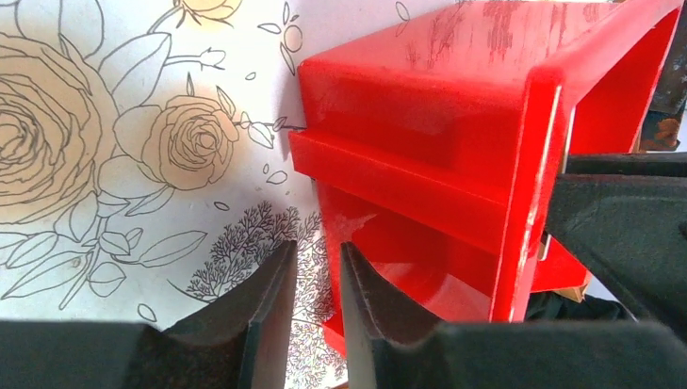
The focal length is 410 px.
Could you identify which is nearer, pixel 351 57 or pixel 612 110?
pixel 351 57

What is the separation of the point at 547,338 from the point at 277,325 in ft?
0.26

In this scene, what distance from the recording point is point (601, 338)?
33 mm

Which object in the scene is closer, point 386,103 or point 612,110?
point 386,103

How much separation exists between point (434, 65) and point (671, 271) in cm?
8.3

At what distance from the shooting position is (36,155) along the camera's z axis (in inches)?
3.18

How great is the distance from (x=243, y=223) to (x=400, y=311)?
6.5cm

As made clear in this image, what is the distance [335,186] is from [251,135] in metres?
0.03

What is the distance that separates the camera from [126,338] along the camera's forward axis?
32 mm

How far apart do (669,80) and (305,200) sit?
0.38 meters

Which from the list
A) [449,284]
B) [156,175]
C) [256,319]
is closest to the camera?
[256,319]

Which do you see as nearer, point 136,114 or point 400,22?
point 136,114

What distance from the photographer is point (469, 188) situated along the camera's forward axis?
97 mm

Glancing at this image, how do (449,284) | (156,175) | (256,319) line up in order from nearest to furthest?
(256,319), (156,175), (449,284)

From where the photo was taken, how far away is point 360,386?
8.9 centimetres

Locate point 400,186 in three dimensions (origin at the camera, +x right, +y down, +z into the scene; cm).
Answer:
(1.5, -0.2, 11.0)

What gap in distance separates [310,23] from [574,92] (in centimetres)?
7.8

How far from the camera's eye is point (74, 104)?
0.273 ft

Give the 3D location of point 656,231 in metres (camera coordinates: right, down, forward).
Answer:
(0.082, 0.010, 0.109)

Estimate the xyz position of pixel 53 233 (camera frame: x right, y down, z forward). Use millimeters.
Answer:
(-66, 9, 88)

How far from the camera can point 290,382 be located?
18.0cm

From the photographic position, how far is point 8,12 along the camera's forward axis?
0.07m

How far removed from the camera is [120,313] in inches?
4.19
